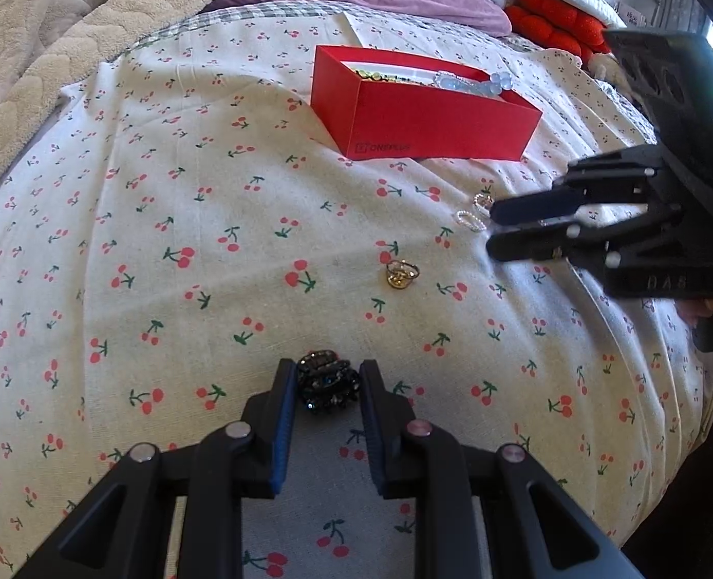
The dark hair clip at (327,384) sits 11 cm from the camera.
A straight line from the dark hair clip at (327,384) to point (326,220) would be 9 cm long.
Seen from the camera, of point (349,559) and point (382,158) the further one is point (382,158).
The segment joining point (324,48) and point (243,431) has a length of 26 cm.
